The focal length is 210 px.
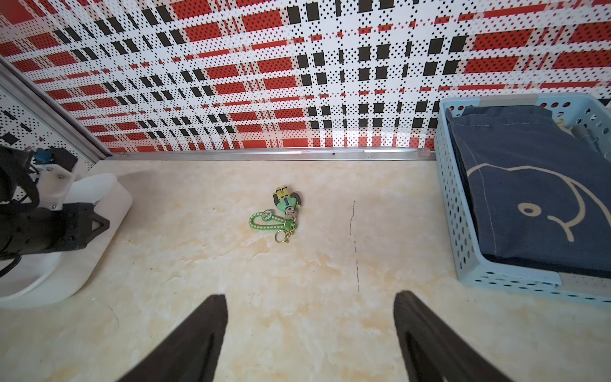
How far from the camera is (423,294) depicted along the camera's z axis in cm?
28.6

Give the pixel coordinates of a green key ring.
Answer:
(286,204)

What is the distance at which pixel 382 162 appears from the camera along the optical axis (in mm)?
442

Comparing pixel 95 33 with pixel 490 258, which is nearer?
pixel 490 258

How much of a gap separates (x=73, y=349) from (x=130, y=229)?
0.638 ft

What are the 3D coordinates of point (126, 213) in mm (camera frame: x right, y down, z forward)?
(-407, 53, 479)

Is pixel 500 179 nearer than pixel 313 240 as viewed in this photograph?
Yes

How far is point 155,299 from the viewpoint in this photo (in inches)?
13.60

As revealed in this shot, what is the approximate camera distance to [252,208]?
427 mm

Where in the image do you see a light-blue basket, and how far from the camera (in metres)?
(453,215), 0.310 metres

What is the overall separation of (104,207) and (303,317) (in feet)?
1.46

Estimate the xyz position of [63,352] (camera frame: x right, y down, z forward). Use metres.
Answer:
(-0.367, 0.230, 0.321)

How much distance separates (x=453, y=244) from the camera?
30.7 cm

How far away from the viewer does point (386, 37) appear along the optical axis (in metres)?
0.34

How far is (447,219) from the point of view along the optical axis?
334 millimetres

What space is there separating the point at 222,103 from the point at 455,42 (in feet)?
1.50

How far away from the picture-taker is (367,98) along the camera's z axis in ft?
1.41

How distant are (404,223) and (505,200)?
13.1 centimetres

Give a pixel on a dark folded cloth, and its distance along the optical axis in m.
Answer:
(529, 184), 0.254 m

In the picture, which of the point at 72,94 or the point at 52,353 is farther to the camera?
the point at 72,94
